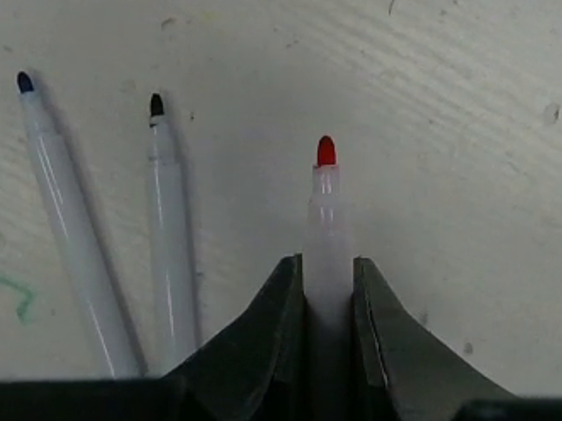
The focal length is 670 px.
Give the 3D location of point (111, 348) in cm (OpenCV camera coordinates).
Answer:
(-4.4, 3.6, 18.1)

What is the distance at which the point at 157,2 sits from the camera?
0.167m

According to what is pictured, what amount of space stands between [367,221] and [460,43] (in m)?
0.052

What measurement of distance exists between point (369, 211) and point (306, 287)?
5.3cm

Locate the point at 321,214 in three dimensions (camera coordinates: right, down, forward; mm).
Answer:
(10, 1, 167)

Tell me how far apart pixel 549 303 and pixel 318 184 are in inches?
2.75

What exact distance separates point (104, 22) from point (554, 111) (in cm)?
11.7

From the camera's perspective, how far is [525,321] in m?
0.176

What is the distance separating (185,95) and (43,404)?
0.461 ft

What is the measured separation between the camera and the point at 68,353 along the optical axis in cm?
18.3

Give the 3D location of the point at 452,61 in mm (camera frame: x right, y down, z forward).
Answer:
(44, -38, 166)

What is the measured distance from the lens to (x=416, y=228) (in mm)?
173

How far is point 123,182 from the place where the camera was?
0.175 m

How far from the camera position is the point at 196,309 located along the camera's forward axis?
0.180 metres

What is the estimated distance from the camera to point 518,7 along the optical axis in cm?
16.3

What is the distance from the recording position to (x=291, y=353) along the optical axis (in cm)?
9.5

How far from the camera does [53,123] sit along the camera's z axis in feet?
0.566
